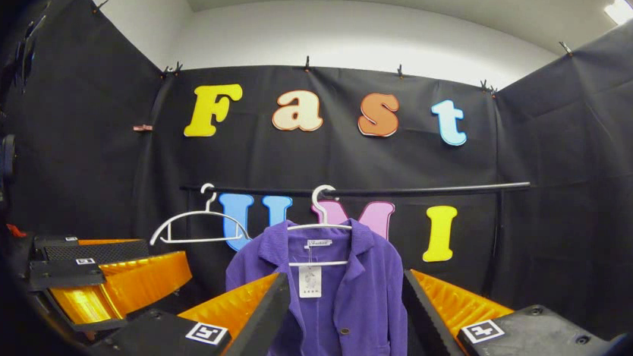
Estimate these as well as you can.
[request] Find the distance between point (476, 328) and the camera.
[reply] ~2.5 inches.
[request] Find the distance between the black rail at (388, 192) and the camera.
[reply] ~17.9 inches.
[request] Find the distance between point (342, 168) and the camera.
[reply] ~40.8 inches.
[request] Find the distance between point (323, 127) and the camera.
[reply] ~42.7 inches.
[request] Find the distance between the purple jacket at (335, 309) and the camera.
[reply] ~18.5 inches.
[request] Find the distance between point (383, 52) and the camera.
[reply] ~61.9 inches.
